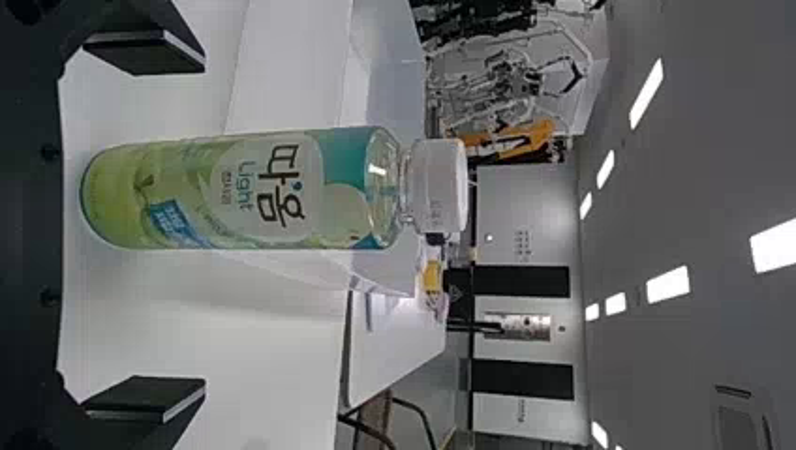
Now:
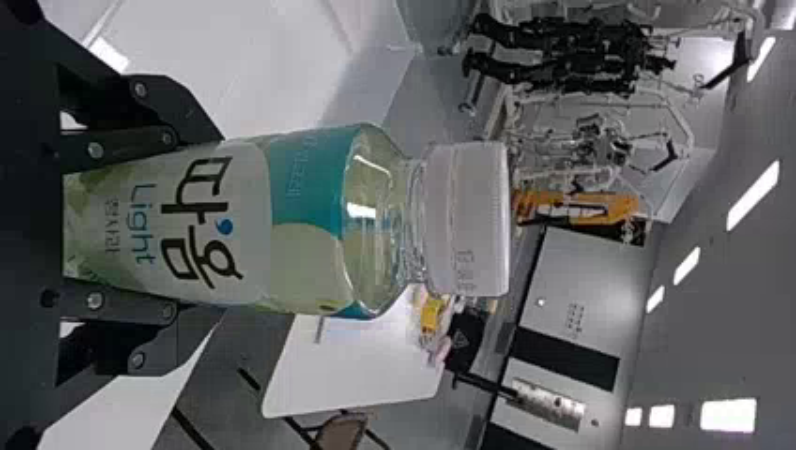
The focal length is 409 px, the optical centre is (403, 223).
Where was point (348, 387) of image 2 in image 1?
[394, 361]
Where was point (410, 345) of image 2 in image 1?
[422, 310]
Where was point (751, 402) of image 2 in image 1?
[683, 268]
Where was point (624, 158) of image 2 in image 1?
[538, 87]
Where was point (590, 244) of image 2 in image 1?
[520, 173]
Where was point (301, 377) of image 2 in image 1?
[366, 365]
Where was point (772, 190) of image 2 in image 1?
[660, 86]
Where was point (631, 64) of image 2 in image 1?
[528, 1]
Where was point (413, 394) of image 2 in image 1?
[432, 351]
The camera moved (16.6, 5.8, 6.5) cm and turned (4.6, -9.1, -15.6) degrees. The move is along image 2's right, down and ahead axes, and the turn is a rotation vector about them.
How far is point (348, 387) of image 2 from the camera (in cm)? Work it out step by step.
In image 1: (394, 361)
Lens distortion: small
With the camera's turn undone = (394, 361) rotated by (-4.6, 9.1, 15.6) degrees = (416, 400)
Parallax in x = 416 - 348 = 68 px
Pixels from centre = 416 - 403 = 13 px
Depth = (focal length * move right - pixels from centre * move ahead) / parallax = (409 * 16.6 - 13 * 6.5) / 68 = (6789.4 - 84.5) / 68 = 6704.9 / 68 = 98.6 cm
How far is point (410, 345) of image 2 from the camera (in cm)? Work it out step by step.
In image 1: (422, 310)
Lens distortion: small
With the camera's turn undone = (422, 310) rotated by (-4.6, 9.1, 15.6) degrees = (459, 357)
Parallax in x = 459 - 410 = 49 px
Pixels from centre = 459 - 403 = 56 px
Depth = (focal length * move right - pixels from centre * move ahead) / parallax = (409 * 16.6 - 56 * 6.5) / 49 = (6789.4 - 364) / 49 = 6425.4 / 49 = 131.1 cm
